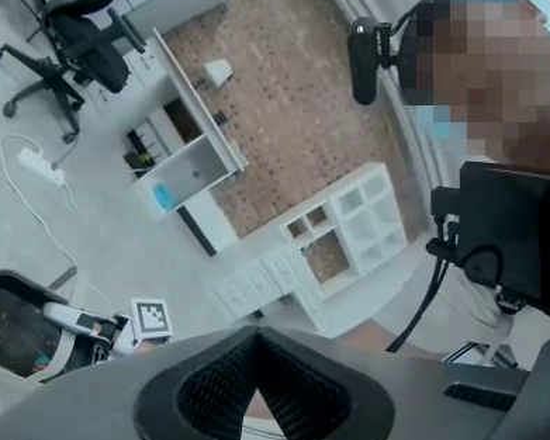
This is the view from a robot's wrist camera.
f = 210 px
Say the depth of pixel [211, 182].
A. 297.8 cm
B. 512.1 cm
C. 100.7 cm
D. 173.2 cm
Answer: D.
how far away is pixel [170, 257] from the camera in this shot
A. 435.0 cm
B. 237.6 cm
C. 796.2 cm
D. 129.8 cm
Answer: D.
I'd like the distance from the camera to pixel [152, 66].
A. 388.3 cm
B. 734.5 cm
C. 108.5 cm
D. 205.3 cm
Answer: C.
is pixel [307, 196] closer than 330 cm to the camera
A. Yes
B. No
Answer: A.
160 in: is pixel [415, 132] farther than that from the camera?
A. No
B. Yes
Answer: A.
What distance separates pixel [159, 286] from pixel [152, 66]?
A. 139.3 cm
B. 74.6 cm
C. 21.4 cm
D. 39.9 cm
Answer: A.
